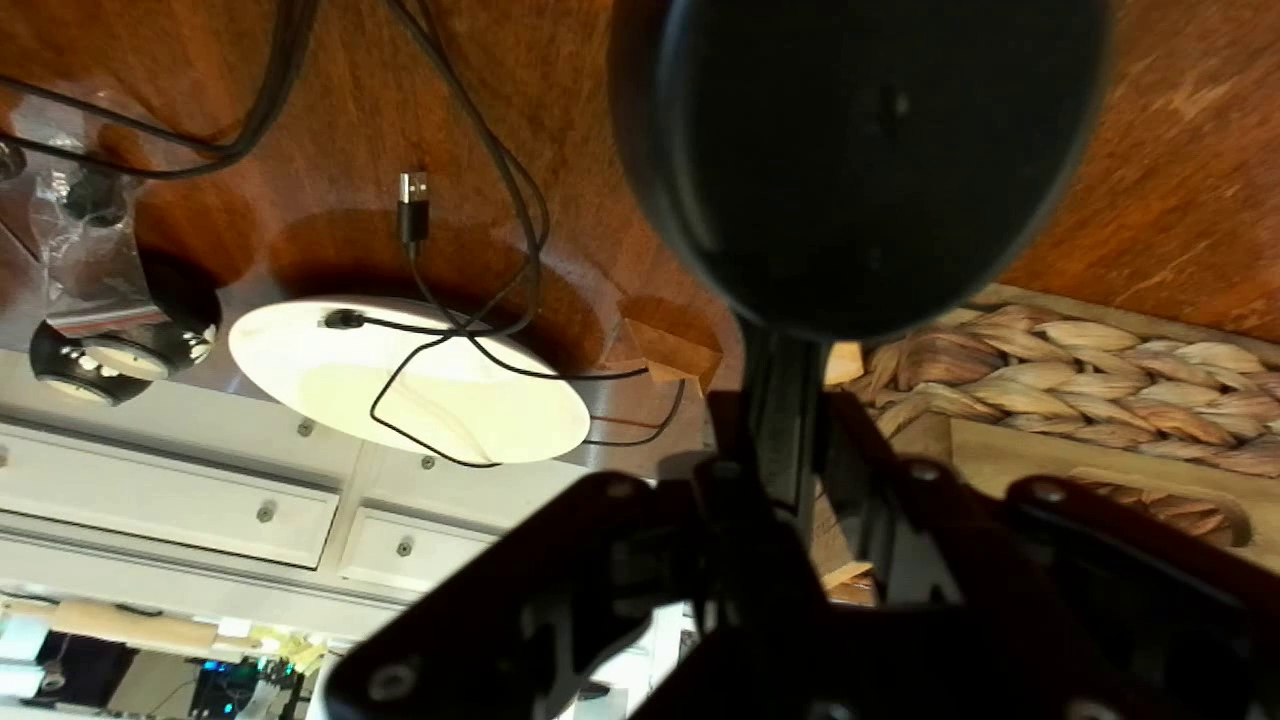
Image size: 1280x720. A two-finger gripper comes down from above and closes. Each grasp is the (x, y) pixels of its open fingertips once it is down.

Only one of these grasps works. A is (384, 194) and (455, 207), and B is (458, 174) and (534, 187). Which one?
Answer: A

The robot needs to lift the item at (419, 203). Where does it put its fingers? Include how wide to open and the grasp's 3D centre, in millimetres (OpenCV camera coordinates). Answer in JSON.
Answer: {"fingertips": [[386, 200], [457, 211]], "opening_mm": 32, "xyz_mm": [-101, -71, 333]}

